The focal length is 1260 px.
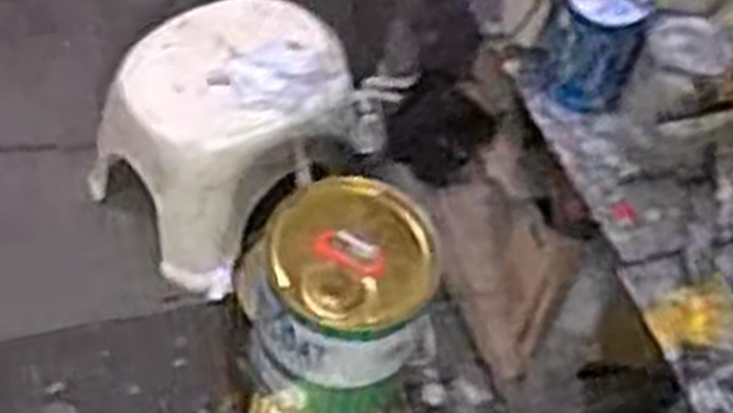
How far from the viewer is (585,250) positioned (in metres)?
1.29

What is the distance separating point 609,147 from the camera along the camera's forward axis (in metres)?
1.08

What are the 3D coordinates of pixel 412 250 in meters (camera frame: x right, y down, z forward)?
(0.043, 0.042, 1.205)

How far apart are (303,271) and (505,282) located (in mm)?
365

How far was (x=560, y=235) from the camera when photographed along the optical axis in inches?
53.98

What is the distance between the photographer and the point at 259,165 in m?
1.58

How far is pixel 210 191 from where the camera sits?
5.212 ft

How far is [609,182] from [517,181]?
368mm

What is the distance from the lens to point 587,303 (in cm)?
127.0

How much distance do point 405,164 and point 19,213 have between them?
1.914 ft

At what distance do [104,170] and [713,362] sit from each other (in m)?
0.94

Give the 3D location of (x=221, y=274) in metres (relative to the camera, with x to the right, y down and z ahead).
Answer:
(-0.185, 0.087, 1.606)

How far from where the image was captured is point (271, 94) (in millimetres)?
1574

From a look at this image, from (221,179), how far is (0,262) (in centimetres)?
42.1

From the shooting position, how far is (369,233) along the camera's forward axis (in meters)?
1.20

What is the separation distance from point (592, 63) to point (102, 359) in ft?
2.47

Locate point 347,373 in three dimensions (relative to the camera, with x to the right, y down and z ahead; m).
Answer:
(-0.018, 0.158, 1.202)

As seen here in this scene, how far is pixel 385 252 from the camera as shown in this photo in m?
1.19
